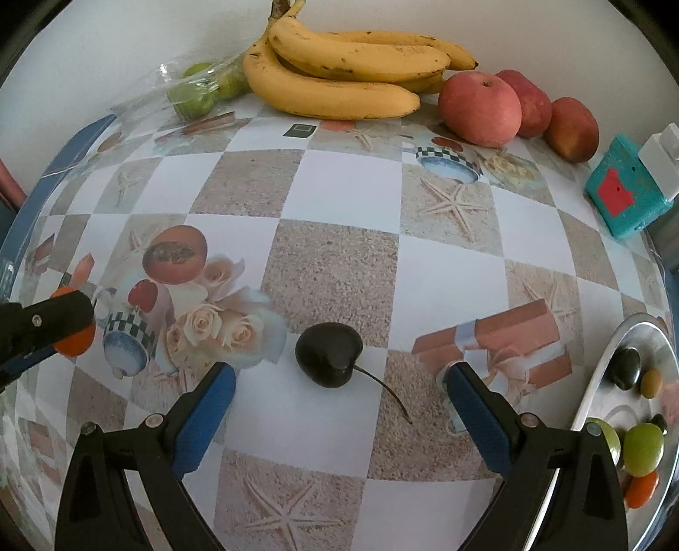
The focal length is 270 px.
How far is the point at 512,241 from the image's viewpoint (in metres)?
0.141

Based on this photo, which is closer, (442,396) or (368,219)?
(442,396)

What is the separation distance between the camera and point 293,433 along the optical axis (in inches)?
3.93

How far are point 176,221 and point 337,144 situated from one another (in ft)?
0.404

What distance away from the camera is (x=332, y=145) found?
0.574 ft

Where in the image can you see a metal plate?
[600,374]

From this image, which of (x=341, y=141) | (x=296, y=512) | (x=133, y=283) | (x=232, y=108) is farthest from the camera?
(x=232, y=108)

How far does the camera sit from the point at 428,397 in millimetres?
106

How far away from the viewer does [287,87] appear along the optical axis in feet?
0.582

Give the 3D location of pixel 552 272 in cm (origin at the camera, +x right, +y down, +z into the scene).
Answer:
(13.8, -0.5, 13.2)

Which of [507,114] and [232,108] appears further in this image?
[232,108]

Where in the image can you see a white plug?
(662,165)

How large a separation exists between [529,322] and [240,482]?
0.170 m

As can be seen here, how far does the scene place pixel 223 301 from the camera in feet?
0.417

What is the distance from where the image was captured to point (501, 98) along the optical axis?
0.142 meters

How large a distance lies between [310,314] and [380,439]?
0.217ft

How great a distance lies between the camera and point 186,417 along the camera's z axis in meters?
0.065

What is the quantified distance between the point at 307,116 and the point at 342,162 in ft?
0.234

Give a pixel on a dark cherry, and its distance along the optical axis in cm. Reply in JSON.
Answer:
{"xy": [329, 353], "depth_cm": 9.9}

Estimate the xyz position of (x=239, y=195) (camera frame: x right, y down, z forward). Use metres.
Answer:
(-0.064, -0.052, 0.156)
